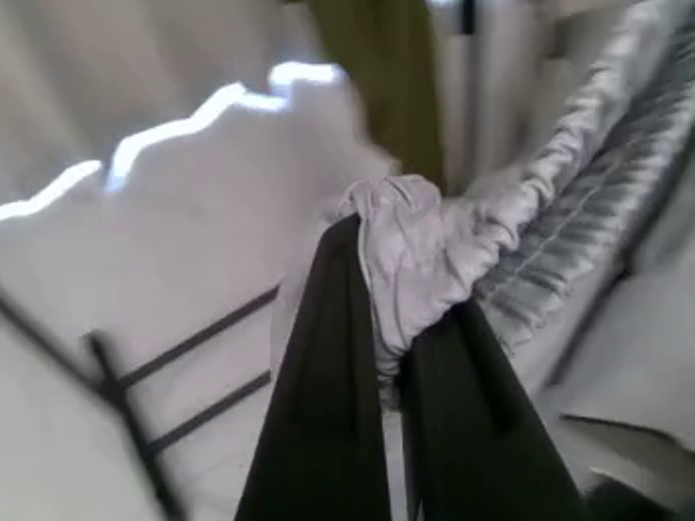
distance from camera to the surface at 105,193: 1.43 m
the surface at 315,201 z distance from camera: 1.36 m
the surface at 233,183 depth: 1.41 m
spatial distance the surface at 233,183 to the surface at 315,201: 0.19 m
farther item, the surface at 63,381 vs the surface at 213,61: The surface at 213,61
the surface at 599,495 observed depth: 0.74 m
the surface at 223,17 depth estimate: 1.40 m
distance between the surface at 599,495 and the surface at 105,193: 1.15 m
